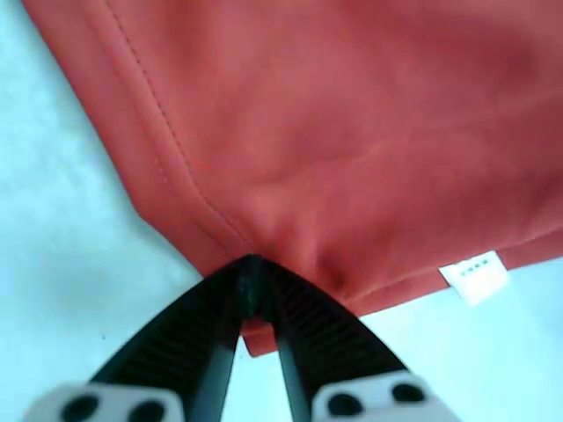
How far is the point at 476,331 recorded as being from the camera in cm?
13.1

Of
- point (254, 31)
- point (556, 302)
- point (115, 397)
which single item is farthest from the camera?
point (556, 302)

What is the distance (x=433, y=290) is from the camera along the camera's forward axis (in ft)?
0.42

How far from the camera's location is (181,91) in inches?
4.35

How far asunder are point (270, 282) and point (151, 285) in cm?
4.3

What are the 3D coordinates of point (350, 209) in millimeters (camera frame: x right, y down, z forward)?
(21, 0, 121)

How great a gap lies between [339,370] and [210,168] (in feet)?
0.21

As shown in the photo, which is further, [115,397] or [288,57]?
[288,57]

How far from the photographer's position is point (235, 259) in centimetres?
12.4

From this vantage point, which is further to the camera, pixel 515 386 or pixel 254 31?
pixel 515 386

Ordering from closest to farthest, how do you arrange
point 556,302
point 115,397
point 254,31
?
1. point 115,397
2. point 254,31
3. point 556,302

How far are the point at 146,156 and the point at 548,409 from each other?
158mm

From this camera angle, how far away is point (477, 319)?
0.426ft

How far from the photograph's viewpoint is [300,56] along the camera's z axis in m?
0.11

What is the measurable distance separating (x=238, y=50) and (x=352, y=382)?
0.08 m

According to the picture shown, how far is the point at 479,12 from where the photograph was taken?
10.3 centimetres

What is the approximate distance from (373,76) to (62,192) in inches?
3.92

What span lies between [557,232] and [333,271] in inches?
2.66

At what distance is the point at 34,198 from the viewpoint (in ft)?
0.41

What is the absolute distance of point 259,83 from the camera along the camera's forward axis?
0.11m

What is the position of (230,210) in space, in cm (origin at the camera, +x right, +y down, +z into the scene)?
(-1.5, 0.0, 11.7)

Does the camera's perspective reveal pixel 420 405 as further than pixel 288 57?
No

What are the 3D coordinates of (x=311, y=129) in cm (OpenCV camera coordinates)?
(0.9, -2.3, 11.2)
